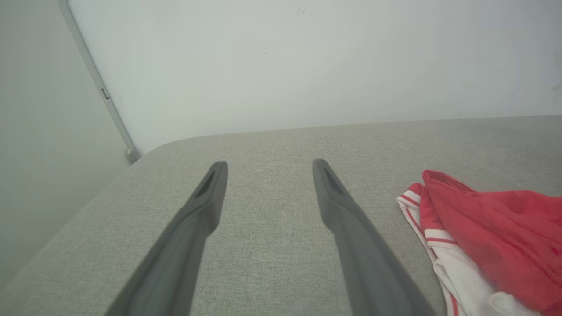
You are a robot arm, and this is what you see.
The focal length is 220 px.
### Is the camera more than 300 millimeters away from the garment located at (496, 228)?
no

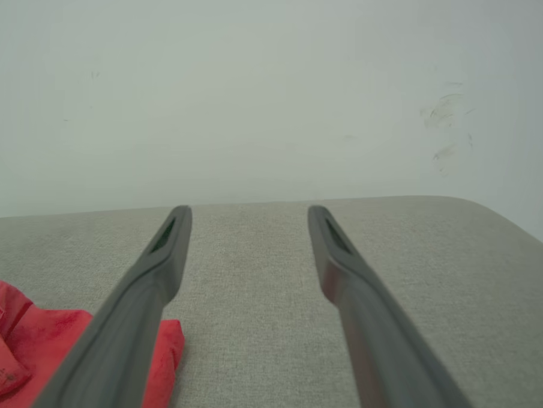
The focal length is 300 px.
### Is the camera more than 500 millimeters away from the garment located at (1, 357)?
no

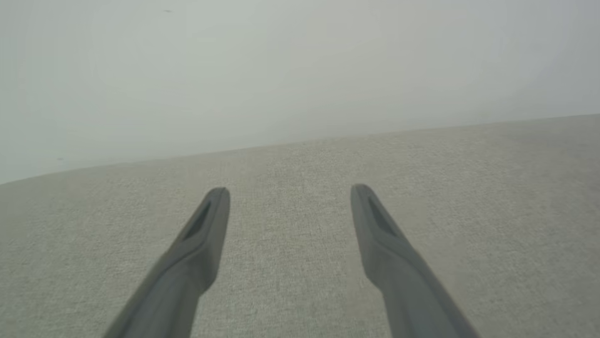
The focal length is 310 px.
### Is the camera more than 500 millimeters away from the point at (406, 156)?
no

